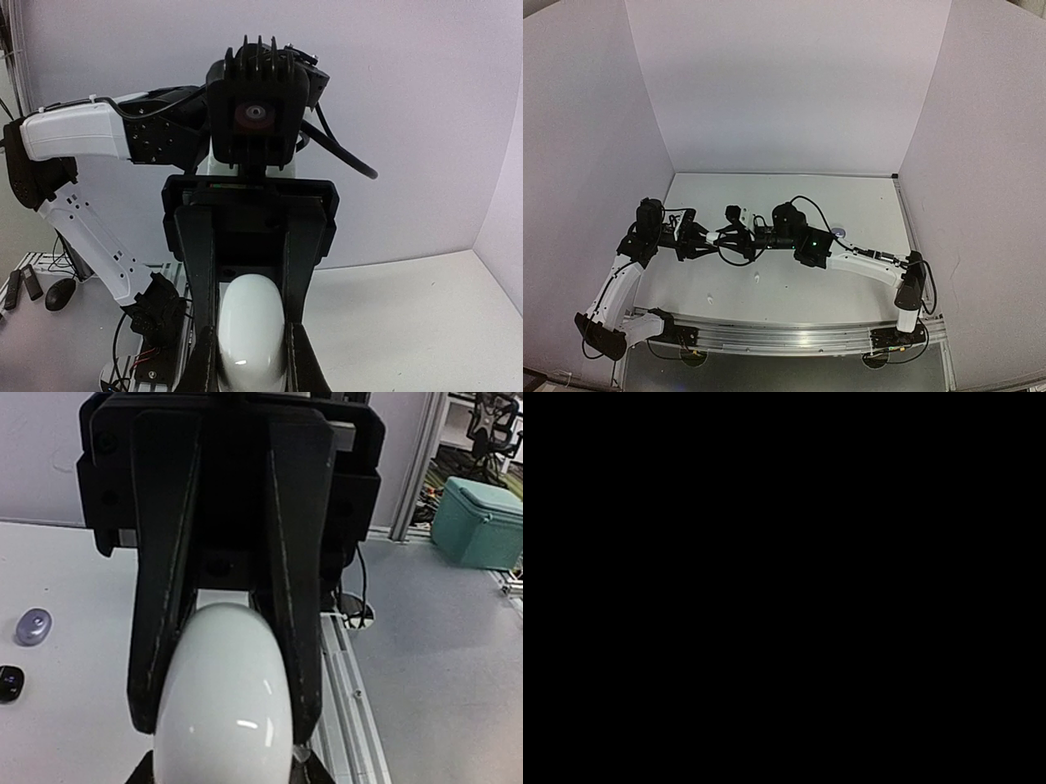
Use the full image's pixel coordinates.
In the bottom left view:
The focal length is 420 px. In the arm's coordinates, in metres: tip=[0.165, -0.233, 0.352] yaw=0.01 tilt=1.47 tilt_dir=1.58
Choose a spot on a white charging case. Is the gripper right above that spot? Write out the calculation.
White charging case: pixel (223, 782)
Going straight down, the gripper lands at: (233, 768)
Gap right in the image: about -0.004 m
Gap up in the image: about -0.025 m
Image right, in the arm's axes = (cos(yaw), sin(yaw)) = (cos(0.01), sin(0.01)) = (1.000, 0.010)
Image up, in the arm's axes = (-sin(yaw), cos(yaw)) = (-0.010, 1.000)
Move = gap right * image right + gap up * image up = -0.004 * (1.000, 0.010) + (-0.025) * (-0.010, 1.000) = (-0.004, -0.025) m
Target = tip + move = (0.165, -0.233) + (-0.004, -0.025) = (0.161, -0.258) m
Length of the move = sqrt((-0.004)^2 + (-0.025)^2) = 0.025 m
Lined up (within 0.02 m)? 0.025 >= 0.02, so no
